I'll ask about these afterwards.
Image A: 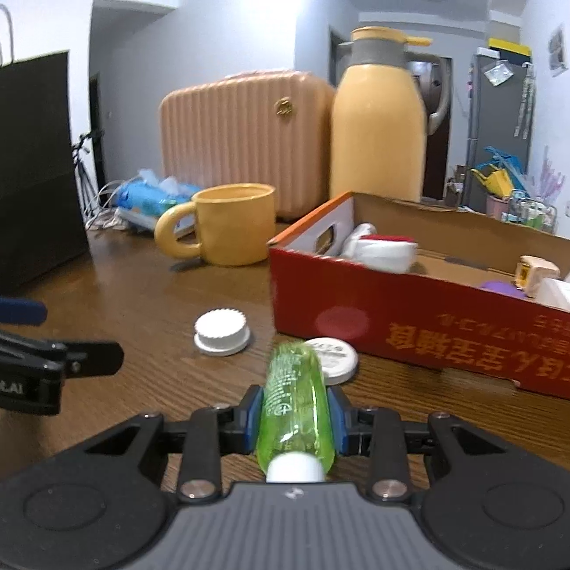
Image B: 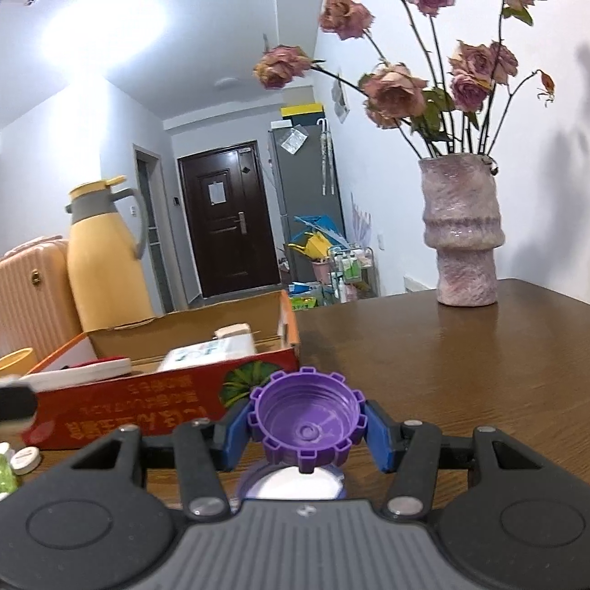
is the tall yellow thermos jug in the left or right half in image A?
right

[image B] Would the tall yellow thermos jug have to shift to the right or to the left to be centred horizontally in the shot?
right

